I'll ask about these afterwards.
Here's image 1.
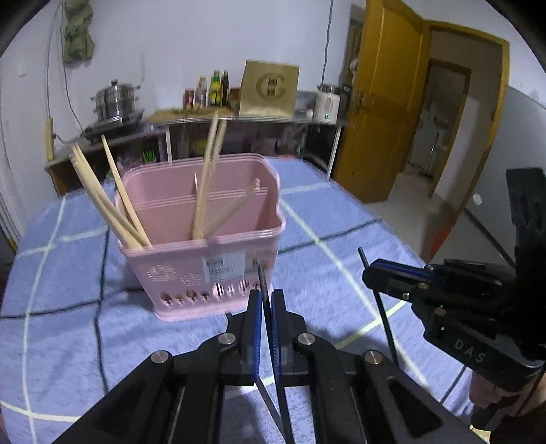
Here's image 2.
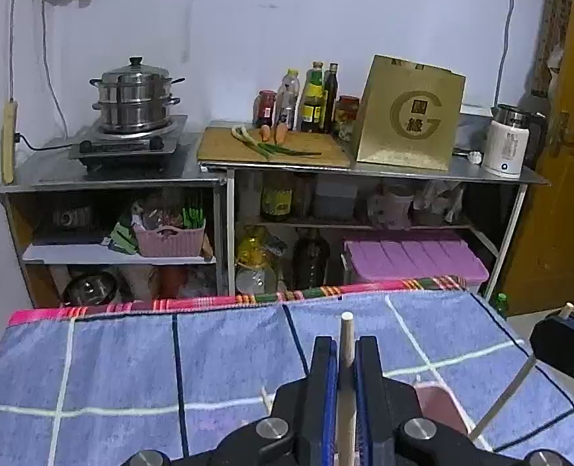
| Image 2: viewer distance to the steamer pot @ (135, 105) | 112.8 centimetres |
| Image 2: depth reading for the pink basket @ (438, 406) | 30.6 centimetres |
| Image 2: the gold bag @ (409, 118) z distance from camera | 111.2 centimetres |
